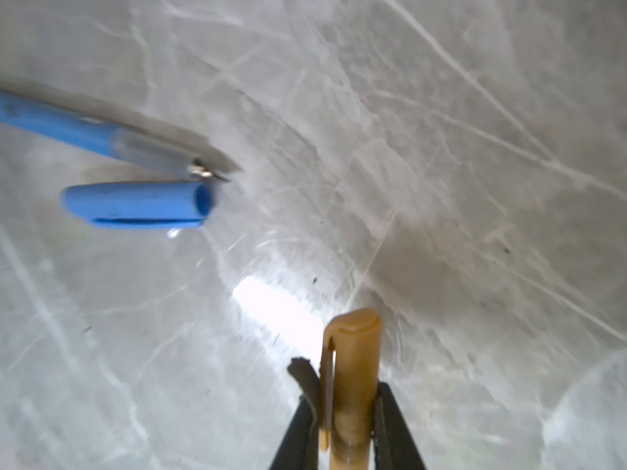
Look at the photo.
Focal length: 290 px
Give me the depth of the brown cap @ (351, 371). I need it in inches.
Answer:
3 in
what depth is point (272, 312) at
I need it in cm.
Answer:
13 cm
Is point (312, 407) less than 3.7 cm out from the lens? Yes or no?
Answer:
no
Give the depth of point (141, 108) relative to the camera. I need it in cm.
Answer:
12 cm
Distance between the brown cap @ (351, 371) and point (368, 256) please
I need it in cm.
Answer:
4 cm
